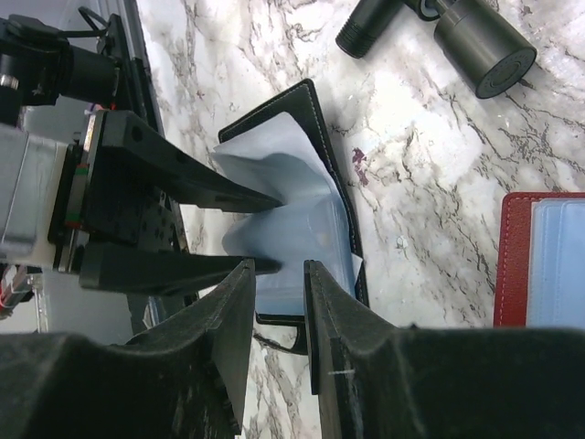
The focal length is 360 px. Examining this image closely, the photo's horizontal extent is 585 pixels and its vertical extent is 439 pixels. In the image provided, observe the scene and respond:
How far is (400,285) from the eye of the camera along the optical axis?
0.206m

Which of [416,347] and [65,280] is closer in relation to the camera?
[416,347]

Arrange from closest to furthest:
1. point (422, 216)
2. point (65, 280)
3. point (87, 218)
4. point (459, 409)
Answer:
point (459, 409)
point (87, 218)
point (422, 216)
point (65, 280)

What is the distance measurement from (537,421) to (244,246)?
0.796 ft

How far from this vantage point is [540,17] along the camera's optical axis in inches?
6.38

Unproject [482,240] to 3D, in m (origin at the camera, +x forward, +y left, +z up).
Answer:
(0.178, -0.093, -0.009)

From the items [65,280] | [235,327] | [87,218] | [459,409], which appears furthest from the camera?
[65,280]

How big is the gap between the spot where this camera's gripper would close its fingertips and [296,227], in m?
0.092

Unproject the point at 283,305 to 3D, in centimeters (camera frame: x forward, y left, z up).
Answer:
(25.6, 0.8, -5.9)

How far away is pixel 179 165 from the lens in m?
0.207

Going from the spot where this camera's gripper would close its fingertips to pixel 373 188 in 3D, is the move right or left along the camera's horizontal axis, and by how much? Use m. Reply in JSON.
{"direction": "right", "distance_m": 0.054}

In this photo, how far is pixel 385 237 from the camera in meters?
0.213

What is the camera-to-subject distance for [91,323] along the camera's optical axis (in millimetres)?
536

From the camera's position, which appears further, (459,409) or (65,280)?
(65,280)

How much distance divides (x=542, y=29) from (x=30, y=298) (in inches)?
42.21

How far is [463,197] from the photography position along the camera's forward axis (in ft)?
0.602

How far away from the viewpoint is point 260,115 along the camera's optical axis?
26.7cm

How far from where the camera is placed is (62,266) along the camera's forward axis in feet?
0.540

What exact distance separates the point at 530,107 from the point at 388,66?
82 millimetres

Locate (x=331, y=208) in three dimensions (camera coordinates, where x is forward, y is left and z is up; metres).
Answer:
(0.227, -0.023, 0.009)

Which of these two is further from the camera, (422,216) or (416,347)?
(422,216)

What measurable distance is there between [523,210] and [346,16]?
165mm

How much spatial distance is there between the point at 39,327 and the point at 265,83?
30.11 inches

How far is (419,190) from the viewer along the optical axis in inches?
7.87

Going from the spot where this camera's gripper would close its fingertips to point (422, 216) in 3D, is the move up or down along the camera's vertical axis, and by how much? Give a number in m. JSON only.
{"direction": "up", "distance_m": 0.023}

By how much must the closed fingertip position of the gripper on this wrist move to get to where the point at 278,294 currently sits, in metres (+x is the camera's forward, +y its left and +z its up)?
(0.109, 0.006, -0.033)

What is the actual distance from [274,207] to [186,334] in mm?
178
